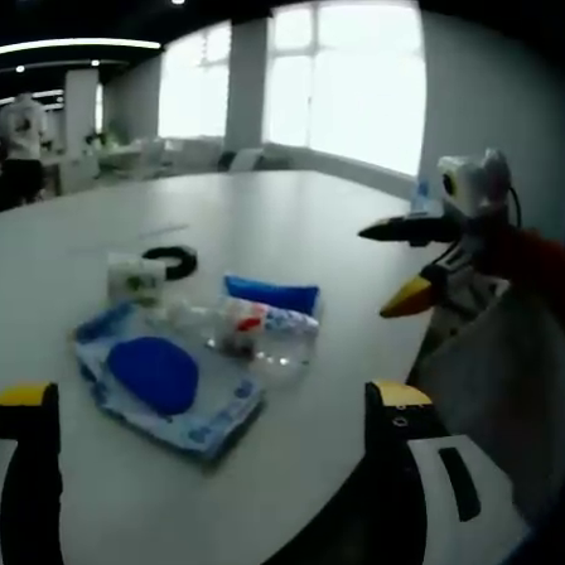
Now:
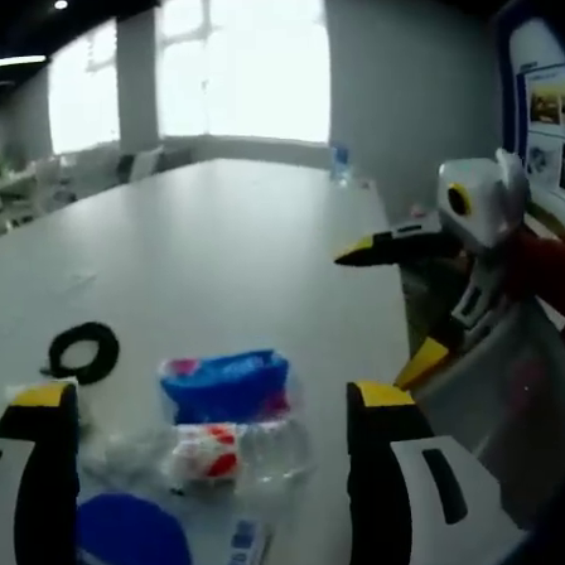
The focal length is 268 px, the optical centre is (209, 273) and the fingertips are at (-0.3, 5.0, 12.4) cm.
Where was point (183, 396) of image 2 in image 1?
[238, 292]
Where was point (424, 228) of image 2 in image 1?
[429, 214]
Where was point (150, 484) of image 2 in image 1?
[188, 339]
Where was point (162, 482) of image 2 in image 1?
[198, 339]
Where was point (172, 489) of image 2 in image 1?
[203, 344]
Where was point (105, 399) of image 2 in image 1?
[177, 290]
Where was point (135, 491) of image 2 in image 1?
[175, 340]
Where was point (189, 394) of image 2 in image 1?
[244, 293]
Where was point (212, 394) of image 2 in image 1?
[260, 296]
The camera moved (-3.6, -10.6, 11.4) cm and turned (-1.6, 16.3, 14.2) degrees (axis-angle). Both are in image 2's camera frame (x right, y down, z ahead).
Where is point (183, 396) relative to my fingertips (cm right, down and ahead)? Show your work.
In image 1: (238, 292)
Lens distortion: too large to triangulate
Depth ≈ 24.9 cm
Right of the camera ≈ -2.6 cm
Down from the camera ≈ 12.4 cm
From the fingertips = (right, down, depth) - fingertips = (-2.6, 12.4, 24.9) - (-0.3, 5.0, 12.4) = (-2.3, 7.4, 12.5) cm
Is that point where the fingertips would close? no
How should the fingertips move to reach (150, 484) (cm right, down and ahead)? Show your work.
In image 1: (188, 339)
Lens distortion: too large to triangulate
Depth ≈ 17.6 cm
Right of the camera ≈ -5.2 cm
Down from the camera ≈ 18.5 cm
From the fingertips = (right, down, depth) - fingertips = (-5.2, 18.5, 17.6) - (-0.3, 5.0, 12.4) = (-4.9, 13.5, 5.2) cm
Is that point where the fingertips would close? no
